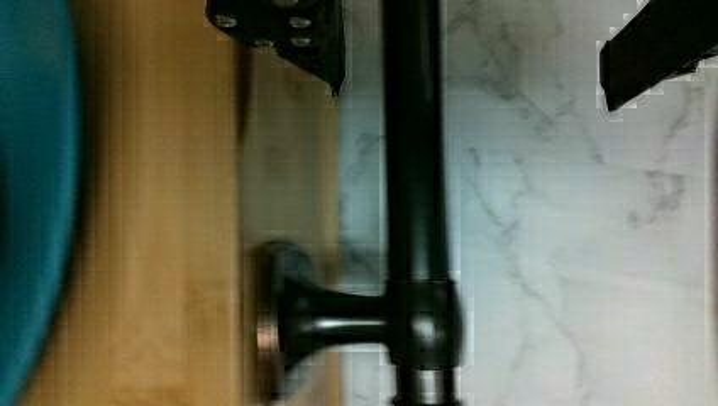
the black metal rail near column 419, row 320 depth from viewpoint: 16.6 cm
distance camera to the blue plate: 13.1 cm
